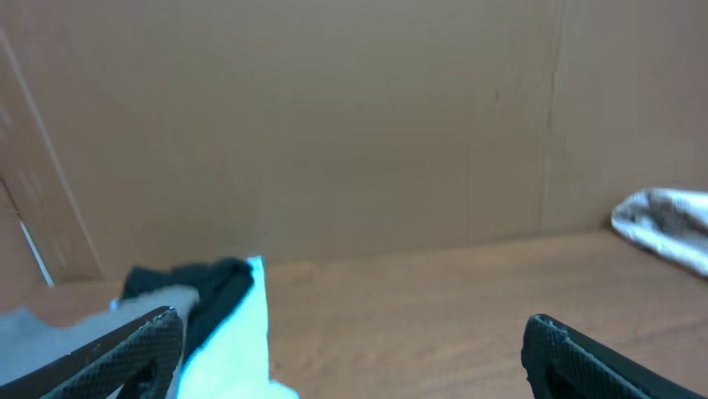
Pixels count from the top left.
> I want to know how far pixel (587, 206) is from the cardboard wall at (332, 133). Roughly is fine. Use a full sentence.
Going straight from pixel (587, 206) to the cardboard wall at (332, 133) covers 498mm.
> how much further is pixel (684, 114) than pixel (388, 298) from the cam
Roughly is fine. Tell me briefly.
Pixel (684, 114) is farther from the camera than pixel (388, 298) by 98mm.
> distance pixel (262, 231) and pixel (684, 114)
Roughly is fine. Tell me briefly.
The straight-line distance between pixel (262, 231) and pixel (684, 114) is 769mm.
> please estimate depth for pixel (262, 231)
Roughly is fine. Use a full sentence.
From where the picture was taken, pixel (262, 231) is about 634mm away.
